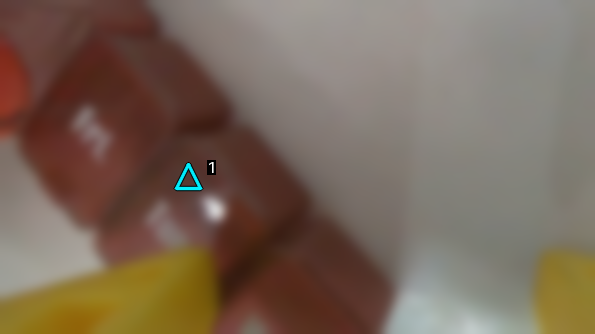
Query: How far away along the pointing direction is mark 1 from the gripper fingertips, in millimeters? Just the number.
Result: 7
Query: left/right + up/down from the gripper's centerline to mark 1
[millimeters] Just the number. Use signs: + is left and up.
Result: 37, 18
